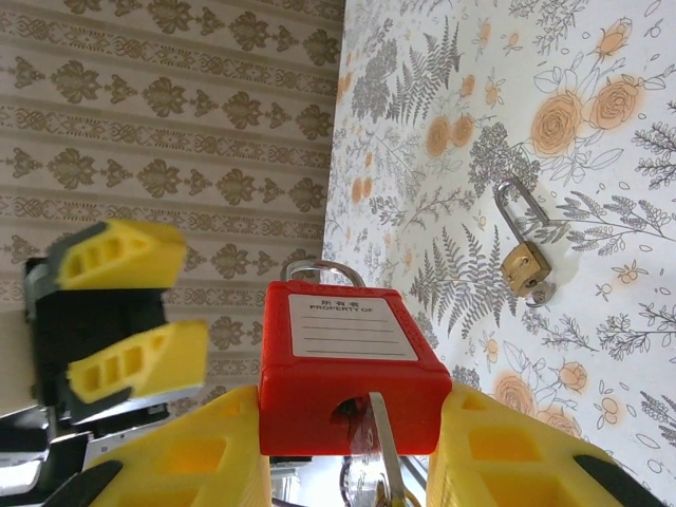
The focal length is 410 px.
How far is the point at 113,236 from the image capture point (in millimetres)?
193

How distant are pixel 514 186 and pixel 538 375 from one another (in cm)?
13.5

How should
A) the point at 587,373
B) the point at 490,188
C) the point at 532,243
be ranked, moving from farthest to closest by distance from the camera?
1. the point at 490,188
2. the point at 532,243
3. the point at 587,373

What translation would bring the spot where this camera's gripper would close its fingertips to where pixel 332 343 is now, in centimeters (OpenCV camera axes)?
(-0.3, -1.6, -0.4)

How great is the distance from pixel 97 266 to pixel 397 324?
15.9 cm

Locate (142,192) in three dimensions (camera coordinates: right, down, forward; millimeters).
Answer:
(-352, -107, 726)

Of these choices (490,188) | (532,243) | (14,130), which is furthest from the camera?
(14,130)

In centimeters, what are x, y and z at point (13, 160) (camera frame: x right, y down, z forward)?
(-52.9, -15.0, 65.8)

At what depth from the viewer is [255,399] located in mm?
85

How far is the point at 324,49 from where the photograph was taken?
2.608 feet

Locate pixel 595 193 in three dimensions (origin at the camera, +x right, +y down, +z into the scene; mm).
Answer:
(150, -35, 241)

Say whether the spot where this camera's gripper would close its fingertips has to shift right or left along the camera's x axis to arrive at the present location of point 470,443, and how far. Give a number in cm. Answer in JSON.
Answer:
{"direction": "right", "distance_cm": 2.1}

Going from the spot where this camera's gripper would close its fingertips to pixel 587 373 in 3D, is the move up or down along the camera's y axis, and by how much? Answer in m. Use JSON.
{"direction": "down", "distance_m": 0.035}

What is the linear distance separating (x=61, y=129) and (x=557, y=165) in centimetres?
74.2

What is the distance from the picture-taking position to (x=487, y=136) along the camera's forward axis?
1.106 ft

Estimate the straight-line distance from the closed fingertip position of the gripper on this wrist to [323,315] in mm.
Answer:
23

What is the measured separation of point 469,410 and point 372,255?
1.531 feet

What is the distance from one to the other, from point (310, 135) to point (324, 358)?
2.518ft

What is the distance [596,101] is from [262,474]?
273 millimetres

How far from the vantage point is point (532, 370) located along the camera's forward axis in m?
0.278

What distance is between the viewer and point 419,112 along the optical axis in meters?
0.445

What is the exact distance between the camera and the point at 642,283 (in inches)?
8.38

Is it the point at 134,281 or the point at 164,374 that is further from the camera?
the point at 134,281

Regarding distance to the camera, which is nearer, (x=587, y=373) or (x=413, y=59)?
(x=587, y=373)

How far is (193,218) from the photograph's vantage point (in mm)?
759

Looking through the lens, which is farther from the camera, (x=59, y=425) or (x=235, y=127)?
(x=235, y=127)

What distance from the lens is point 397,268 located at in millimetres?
475
